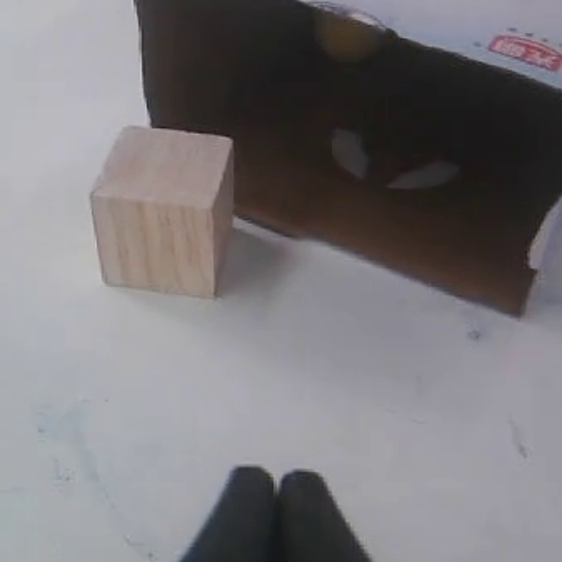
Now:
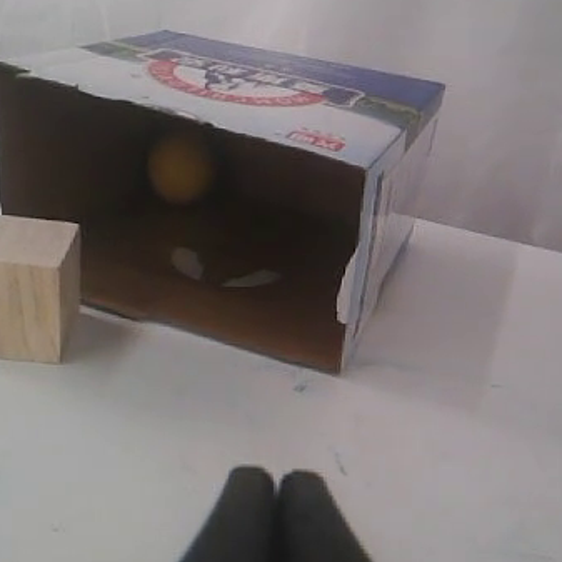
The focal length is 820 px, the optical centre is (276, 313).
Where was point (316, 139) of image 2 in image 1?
[527, 49]
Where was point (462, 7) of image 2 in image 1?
out of view
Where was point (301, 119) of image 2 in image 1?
[507, 12]
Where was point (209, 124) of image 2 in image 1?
[391, 31]
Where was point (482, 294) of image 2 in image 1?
out of view
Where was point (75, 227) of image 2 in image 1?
[229, 144]
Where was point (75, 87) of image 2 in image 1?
out of view
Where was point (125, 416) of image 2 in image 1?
[284, 370]
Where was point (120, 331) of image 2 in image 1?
[277, 250]
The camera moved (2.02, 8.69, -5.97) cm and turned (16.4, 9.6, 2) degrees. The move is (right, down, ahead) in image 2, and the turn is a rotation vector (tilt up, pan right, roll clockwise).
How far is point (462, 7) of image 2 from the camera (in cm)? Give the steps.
Same point in image 1: out of view, so can't triangulate
Depth by eye ≈ 71.5 cm
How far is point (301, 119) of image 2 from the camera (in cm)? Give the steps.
Same point in image 1: (507, 12)
Lens distortion: small
Corrected for the turn = (507, 12) rotated by (-16.4, -9.6, -2) degrees = (348, 260)
Disparity in y = 260 − 119 = 141 px
Pixels from centre = 260 − 313 = -53 px
Depth = (focal length × move down − pixels from centre × move ahead) ÷ disparity = (820 × 8.69 − (-53) × (-5.97)) ÷ 141 = (7125.8 − 316.41) ÷ 141 = 6809.39 ÷ 141 = 48.3 cm
